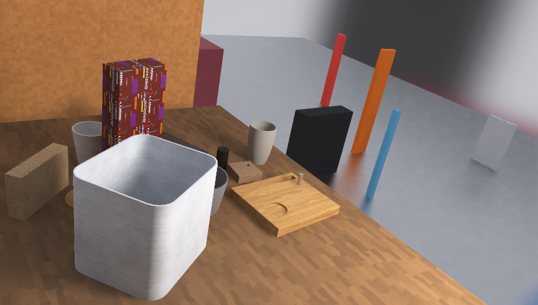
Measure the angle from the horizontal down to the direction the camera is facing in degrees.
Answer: 26
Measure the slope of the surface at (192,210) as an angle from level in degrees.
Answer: 90
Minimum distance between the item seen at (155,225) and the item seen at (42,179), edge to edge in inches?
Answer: 5.3
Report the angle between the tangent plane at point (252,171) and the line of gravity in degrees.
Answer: 89
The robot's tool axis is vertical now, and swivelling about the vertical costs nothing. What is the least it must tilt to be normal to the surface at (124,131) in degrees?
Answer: 90
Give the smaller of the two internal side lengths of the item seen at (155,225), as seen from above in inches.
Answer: 6.2
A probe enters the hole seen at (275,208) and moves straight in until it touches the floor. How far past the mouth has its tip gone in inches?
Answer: 0.2
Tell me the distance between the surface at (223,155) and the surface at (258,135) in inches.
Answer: 3.9
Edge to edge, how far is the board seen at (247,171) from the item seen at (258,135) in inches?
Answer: 0.8
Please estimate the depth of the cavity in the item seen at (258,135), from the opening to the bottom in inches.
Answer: 3.7
